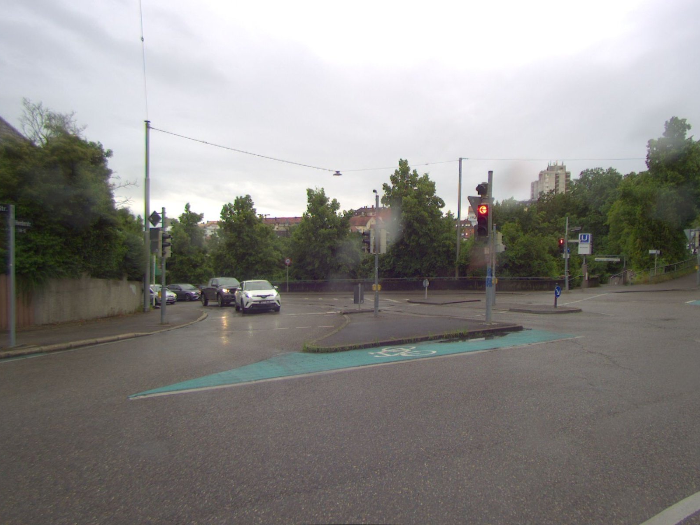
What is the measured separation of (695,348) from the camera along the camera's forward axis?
25.5 ft

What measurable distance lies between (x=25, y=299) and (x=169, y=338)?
6.29m

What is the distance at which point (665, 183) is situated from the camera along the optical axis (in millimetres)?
32024

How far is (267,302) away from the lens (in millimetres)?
20077

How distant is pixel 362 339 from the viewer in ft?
29.2

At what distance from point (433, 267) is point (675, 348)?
2591cm

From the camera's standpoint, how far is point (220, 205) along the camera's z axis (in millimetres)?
44301

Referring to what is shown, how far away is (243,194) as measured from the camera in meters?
45.4

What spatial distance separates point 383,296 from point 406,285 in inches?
354

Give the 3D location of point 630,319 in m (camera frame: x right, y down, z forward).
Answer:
(7.91, 1.54, 12.04)

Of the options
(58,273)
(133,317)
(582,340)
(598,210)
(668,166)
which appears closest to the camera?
(582,340)

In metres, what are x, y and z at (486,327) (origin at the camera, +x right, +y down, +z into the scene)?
(3.36, 1.55, 10.57)

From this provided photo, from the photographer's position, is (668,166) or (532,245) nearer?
(532,245)

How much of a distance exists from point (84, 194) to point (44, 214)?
1228mm

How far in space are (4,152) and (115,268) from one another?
22.6 feet

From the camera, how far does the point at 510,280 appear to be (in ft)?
95.4

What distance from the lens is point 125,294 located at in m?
19.0

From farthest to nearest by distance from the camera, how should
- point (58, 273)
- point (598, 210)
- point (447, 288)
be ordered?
1. point (598, 210)
2. point (447, 288)
3. point (58, 273)

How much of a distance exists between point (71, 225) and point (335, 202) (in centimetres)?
2838

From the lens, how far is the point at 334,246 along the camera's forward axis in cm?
3975

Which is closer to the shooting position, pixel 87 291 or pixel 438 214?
pixel 87 291

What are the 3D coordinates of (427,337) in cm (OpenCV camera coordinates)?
(172, 160, 951)

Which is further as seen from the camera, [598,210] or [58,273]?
[598,210]
